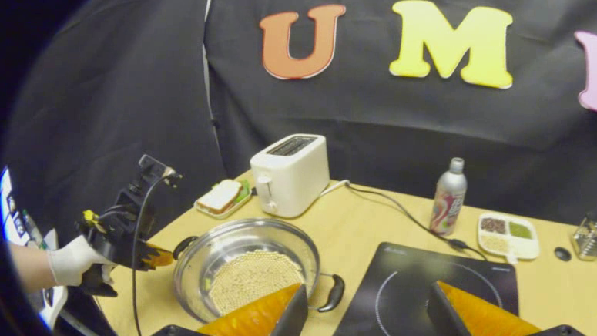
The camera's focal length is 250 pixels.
distance between the toaster near 290,174 and the cooktop near 402,311:
410mm
the surface at 232,236 range from camera:
487mm
the pot near 246,267 z-depth:
452mm
camera-to-cooktop near 402,311 distance:
283mm
the surface at 169,120 distance to camera:
909mm
Euclidean distance the surface at 384,89 to the pot near 246,267:
664mm
the toaster near 290,174 distance to camera:
589mm
depth diff the surface at 390,142 - the surface at 477,42:
274mm
